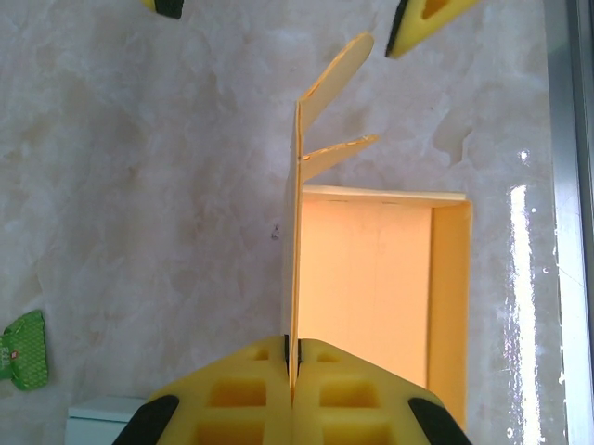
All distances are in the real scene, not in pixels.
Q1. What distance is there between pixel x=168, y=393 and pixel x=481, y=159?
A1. 0.291 m

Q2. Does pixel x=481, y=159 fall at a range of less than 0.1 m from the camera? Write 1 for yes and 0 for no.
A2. 0

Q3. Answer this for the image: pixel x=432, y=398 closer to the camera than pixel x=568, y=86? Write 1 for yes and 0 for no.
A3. 1

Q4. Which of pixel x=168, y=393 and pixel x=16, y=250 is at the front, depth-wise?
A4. Pixel x=168, y=393

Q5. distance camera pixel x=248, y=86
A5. 0.337 m

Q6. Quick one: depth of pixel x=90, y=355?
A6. 0.322 m

